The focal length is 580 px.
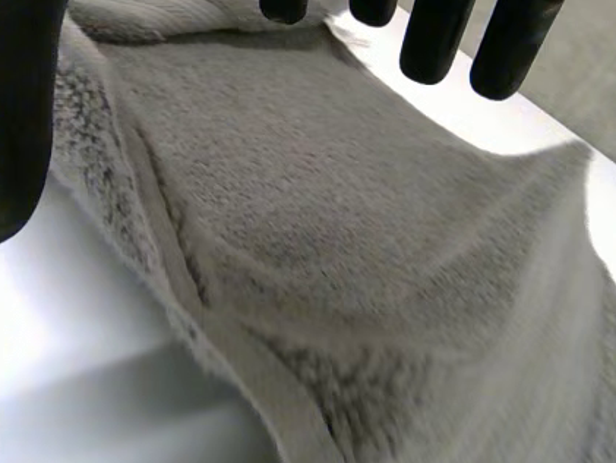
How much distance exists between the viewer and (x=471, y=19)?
2.314 feet

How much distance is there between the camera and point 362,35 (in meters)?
0.609

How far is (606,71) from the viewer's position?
0.622 meters

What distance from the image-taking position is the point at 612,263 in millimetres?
432

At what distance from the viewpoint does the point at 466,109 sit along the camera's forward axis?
56.9cm

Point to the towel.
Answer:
(373, 242)

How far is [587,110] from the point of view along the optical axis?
0.642 m

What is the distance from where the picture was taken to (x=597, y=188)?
54.8 cm

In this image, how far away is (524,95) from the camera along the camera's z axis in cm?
68.6
